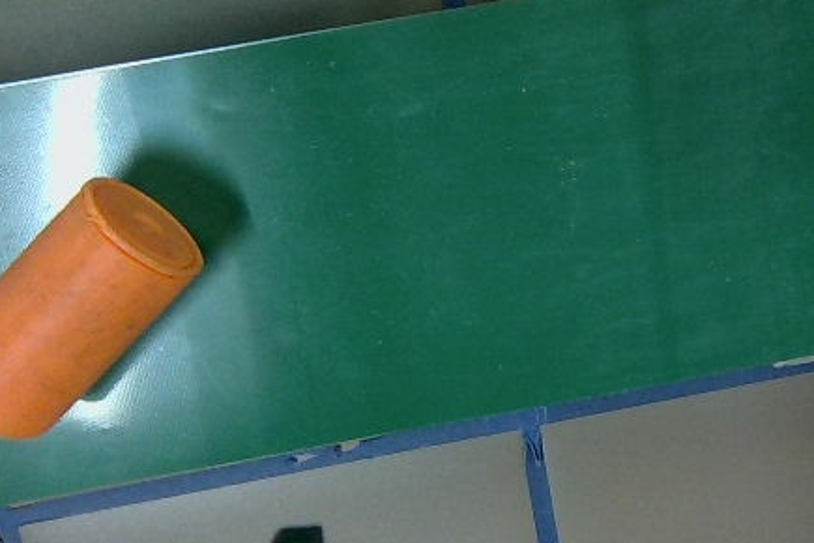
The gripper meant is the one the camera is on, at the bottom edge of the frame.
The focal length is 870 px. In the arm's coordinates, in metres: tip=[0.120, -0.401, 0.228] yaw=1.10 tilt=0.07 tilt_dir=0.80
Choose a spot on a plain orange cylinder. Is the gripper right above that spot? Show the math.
Plain orange cylinder: at (115, 259)
Where the gripper would land: (522, 324)
Gap right in the picture ≈ -0.132 m
Gap up in the picture ≈ 0.034 m
Picture right, in the arm's axes = (cos(yaw), sin(yaw)) = (cos(1.10), sin(1.10)) = (0.454, 0.891)
Picture up, in the arm's axes = (-sin(yaw), cos(yaw)) = (-0.891, 0.454)
Move = gap right · picture right + gap up · picture up = -0.132 · (0.454, 0.891) + 0.034 · (-0.891, 0.454) = (-0.090, -0.102) m
New position = tip + move = (0.120, -0.401) + (-0.090, -0.102) = (0.030, -0.503) m
Length of the move = √((-0.090)² + (-0.102)²) = 0.136 m
Lined up (within 0.02 m)? 0.136 ≥ 0.02, so no
